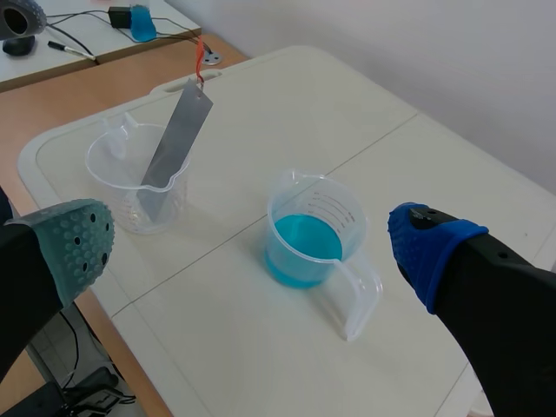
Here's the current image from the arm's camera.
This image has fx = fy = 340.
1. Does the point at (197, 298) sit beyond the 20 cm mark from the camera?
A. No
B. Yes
B
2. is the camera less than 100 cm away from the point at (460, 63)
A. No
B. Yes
B
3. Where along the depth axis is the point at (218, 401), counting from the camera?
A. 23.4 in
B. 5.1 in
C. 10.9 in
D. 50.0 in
C
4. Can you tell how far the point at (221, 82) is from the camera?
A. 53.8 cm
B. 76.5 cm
A
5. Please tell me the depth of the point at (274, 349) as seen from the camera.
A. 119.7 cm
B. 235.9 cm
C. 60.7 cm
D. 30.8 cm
D
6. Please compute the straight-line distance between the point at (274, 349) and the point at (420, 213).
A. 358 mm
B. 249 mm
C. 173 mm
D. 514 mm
B
